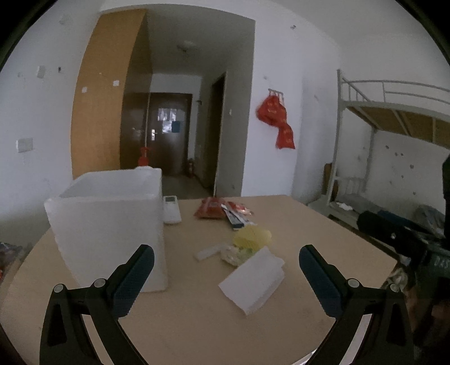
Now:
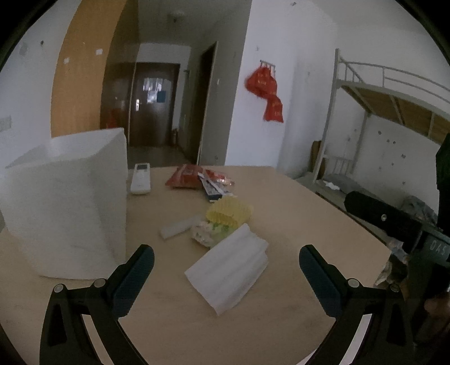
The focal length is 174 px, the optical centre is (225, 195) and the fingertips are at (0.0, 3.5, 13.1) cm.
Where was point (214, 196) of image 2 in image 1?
[237, 225]
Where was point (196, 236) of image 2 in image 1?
[226, 257]
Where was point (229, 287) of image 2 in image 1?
[254, 294]
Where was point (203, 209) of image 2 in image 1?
[229, 235]
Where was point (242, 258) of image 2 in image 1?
[263, 272]
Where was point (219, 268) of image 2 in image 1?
[246, 281]
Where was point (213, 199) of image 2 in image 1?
[237, 228]
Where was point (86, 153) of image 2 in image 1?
[129, 189]
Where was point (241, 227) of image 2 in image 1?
[262, 248]
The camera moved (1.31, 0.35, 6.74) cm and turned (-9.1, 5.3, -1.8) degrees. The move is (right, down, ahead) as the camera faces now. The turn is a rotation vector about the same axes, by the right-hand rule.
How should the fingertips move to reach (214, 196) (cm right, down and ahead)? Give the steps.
Match in image 1: (237, 225)
Lens distortion: small
Without the rotation = (237, 225) rotated by (9.1, -5.3, 1.8) degrees = (220, 197)
Parallax in x = 220 - 214 = 6 px, too small to triangulate
Depth by eye: about 39.0 cm
Right of the camera: about -2.4 cm
Down from the camera: about 0.4 cm
Offset = (right, down, depth) - fingertips = (-2.4, 0.4, 39.0) - (0.0, 3.5, 13.1) = (-2.4, -3.1, 25.9) cm
Is that point where the fingertips would close? no
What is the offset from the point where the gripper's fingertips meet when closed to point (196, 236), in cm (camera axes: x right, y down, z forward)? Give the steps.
Match in image 1: (226, 257)
Lens distortion: too large to triangulate
Depth by eye: about 25.4 cm
Right of the camera: about -4.4 cm
Down from the camera: about 6.2 cm
Offset = (right, down, depth) - fingertips = (-4.4, 6.2, 25.4) - (0.0, 3.5, 13.1) = (-4.4, 2.7, 12.3) cm
Is that point where the fingertips would close? no
